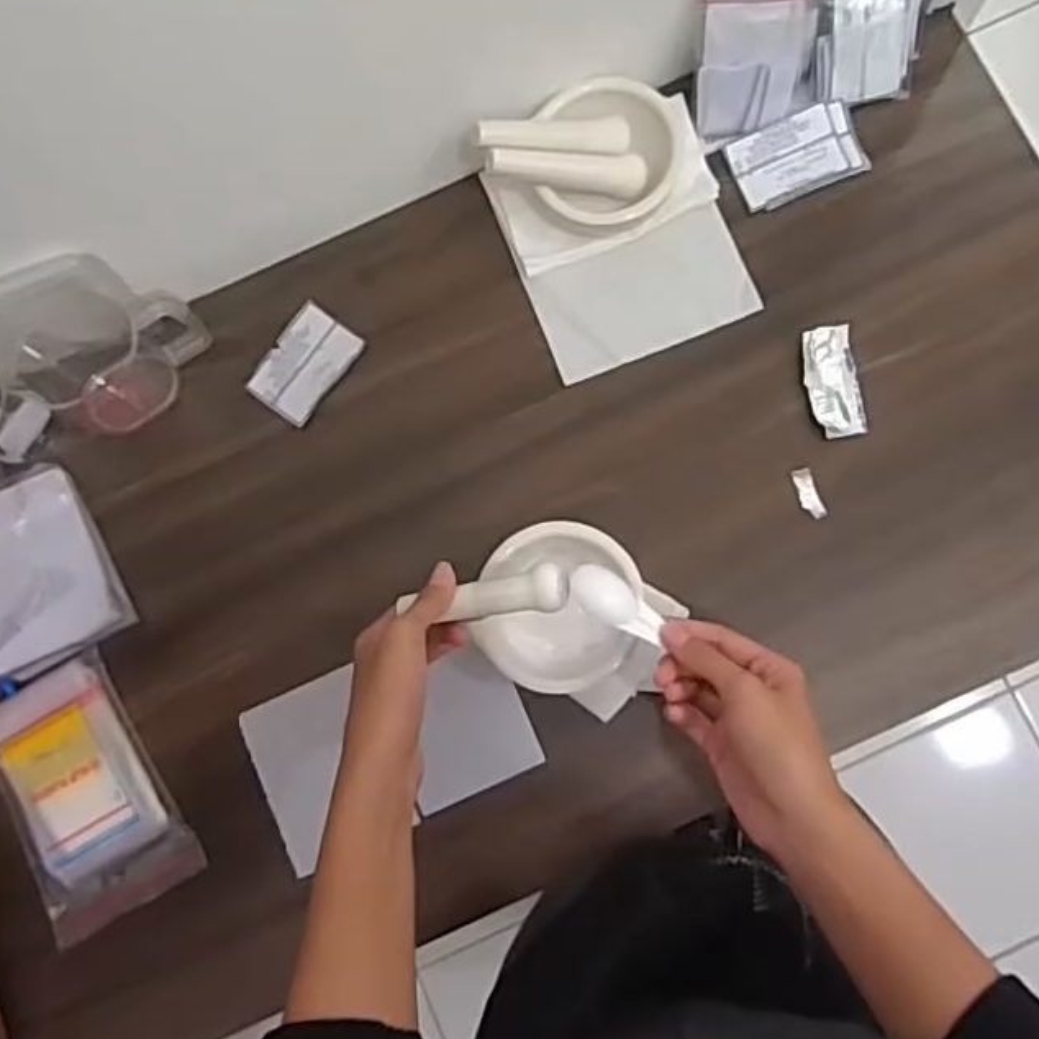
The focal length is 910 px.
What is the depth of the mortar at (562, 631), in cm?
56.0
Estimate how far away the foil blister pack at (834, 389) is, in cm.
59.2
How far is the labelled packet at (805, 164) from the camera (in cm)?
61.4
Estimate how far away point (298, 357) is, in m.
0.62
